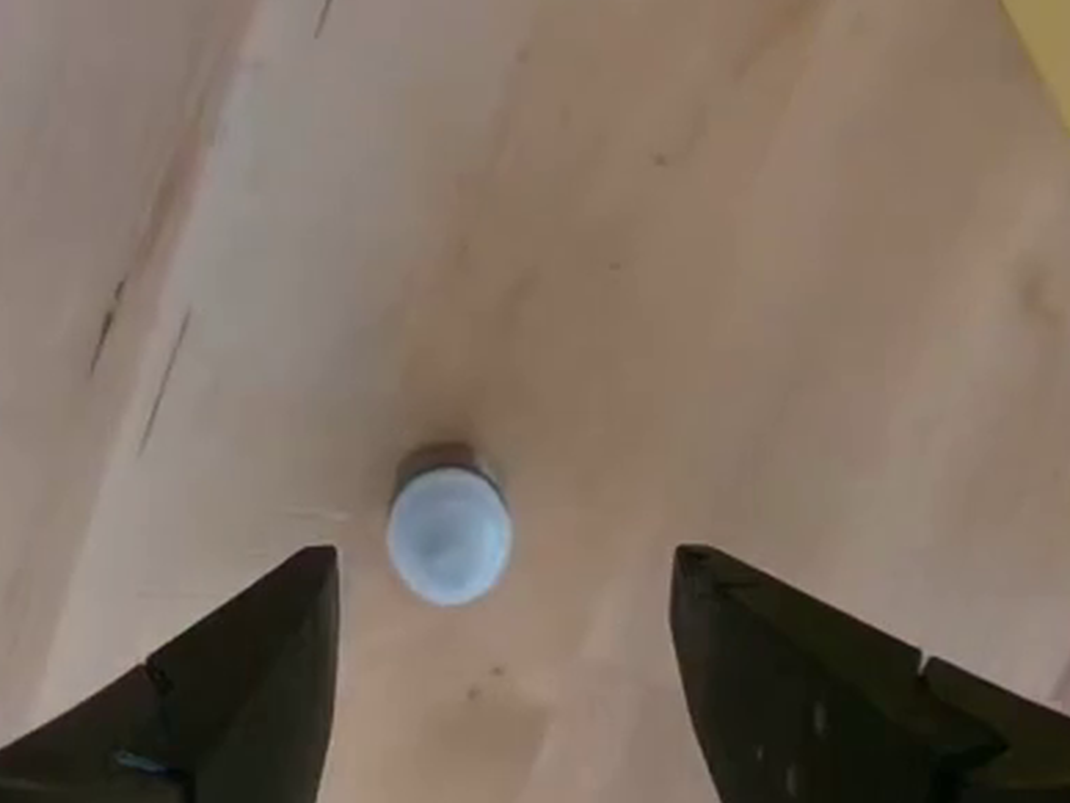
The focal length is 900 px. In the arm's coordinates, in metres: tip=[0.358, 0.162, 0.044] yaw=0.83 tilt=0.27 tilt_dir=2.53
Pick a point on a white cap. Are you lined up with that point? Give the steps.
White cap: pixel (448, 517)
Spot straight below the gripper: (520, 574)
Offset right in the picture: about -0.010 m
Offset up in the picture: about 0.008 m
Picture right, in the arm's axes = (cos(yaw), sin(yaw)) = (cos(0.83), sin(0.83)) = (0.675, 0.738)
Picture up, in the arm's axes = (-sin(yaw), cos(yaw)) = (-0.738, 0.675)
Move = offset right * picture right + offset up * picture up = -0.010 * (0.675, 0.738) + 0.008 * (-0.738, 0.675) = (-0.013, -0.002) m
Target = tip + move = (0.358, 0.162) + (-0.013, -0.002) = (0.345, 0.160) m
Distance to move = sqrt((-0.013)^2 + (-0.002)^2) = 0.013 m
Lined up (within 0.02 m)? 0.013 < 0.02, so yes
